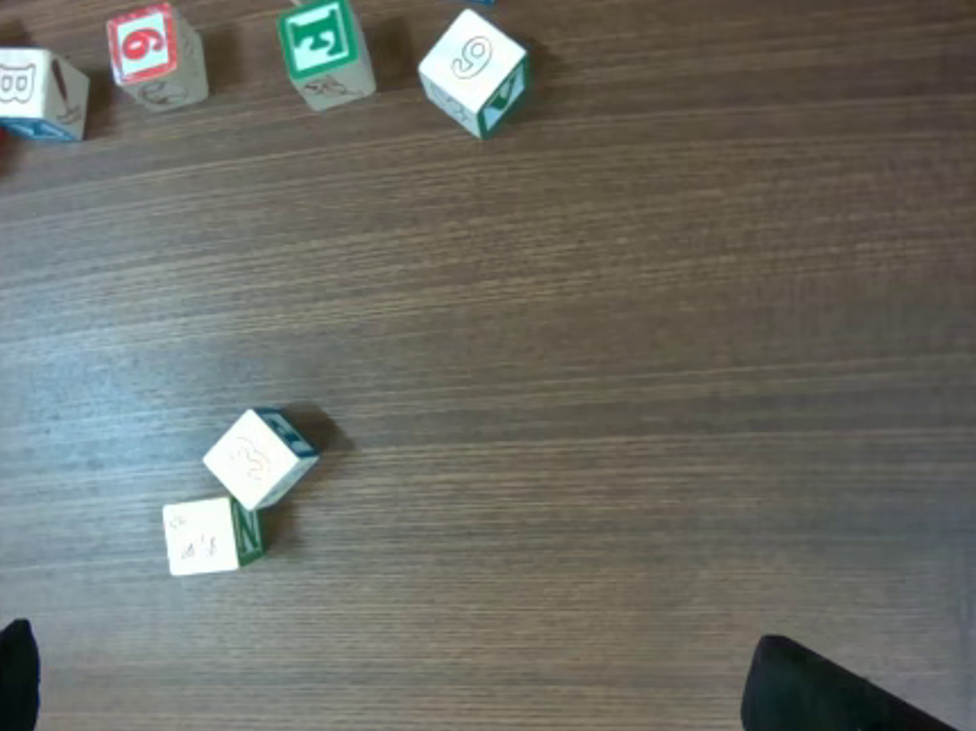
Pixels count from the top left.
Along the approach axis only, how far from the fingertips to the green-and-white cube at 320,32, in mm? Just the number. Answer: 254
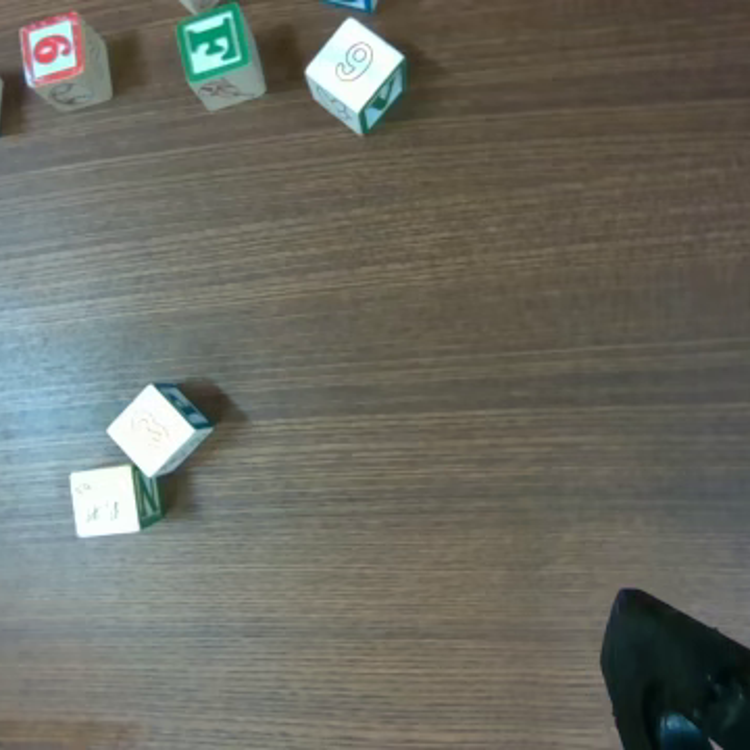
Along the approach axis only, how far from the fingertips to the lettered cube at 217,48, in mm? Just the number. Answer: 252
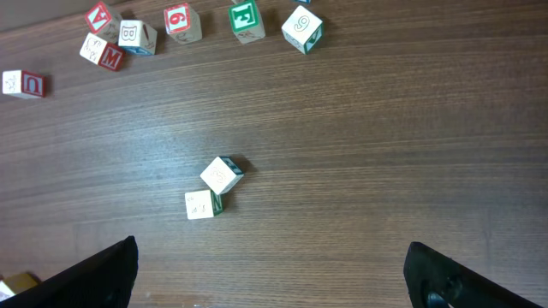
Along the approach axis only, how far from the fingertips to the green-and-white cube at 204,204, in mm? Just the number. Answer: 175
